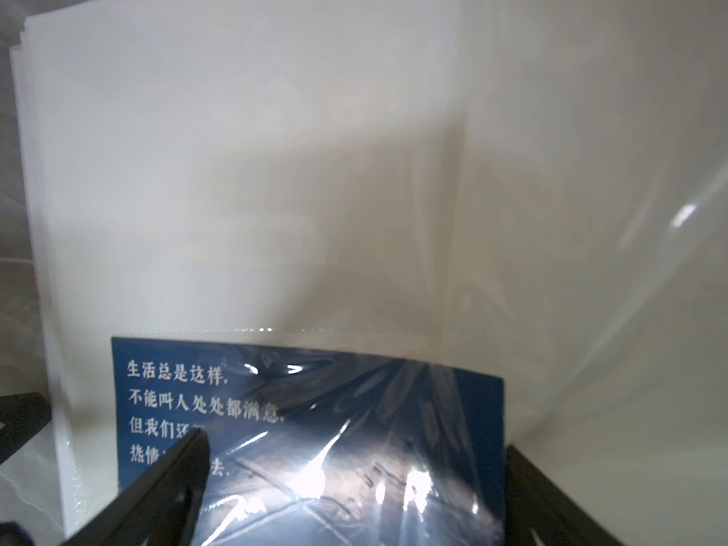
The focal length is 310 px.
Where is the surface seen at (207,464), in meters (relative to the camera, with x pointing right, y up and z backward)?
(-0.050, -0.056, -0.093)

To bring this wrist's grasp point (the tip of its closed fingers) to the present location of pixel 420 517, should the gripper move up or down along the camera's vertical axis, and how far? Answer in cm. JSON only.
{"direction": "down", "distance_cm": 2.3}

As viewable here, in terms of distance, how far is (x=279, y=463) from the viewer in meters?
0.112

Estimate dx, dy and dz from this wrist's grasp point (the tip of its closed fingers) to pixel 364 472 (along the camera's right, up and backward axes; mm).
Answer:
(7, -15, -12)

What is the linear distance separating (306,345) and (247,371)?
0.025 metres

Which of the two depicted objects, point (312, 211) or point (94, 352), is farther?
point (94, 352)

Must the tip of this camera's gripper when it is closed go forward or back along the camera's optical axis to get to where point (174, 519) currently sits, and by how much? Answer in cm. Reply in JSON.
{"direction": "back", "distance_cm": 1.8}

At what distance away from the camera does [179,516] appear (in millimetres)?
78

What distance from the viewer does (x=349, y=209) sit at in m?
0.099

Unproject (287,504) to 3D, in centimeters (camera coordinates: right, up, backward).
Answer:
(-2.9, -8.1, -11.2)

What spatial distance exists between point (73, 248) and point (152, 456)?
3.41 inches

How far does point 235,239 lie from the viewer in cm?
10.4

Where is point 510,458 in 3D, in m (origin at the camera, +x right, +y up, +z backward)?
(0.040, -0.047, -0.088)

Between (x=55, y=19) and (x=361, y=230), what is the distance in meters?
0.150

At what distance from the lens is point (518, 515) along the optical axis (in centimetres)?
8.1

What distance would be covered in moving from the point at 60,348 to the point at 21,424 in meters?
0.033

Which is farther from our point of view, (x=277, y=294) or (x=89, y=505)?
(x=89, y=505)

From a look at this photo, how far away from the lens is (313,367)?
0.108 meters

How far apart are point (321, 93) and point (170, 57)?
0.058 metres

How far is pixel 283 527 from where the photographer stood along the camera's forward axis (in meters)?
0.113

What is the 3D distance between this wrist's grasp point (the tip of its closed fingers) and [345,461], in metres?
0.018

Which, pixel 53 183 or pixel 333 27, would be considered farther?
pixel 53 183

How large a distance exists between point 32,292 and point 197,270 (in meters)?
0.097

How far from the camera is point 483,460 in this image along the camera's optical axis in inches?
3.71

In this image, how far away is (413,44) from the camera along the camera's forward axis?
3.58 inches
